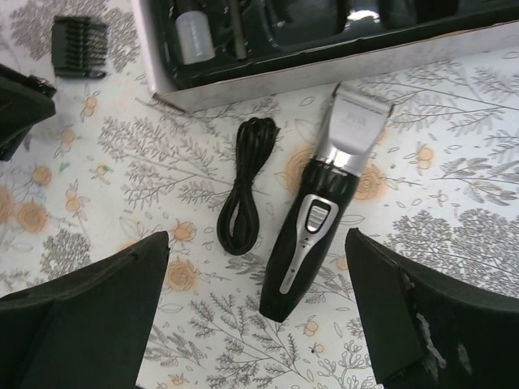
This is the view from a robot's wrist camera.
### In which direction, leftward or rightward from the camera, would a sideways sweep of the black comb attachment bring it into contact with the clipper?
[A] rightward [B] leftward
A

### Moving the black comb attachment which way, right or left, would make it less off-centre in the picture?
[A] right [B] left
A

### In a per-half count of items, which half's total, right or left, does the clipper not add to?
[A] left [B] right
A

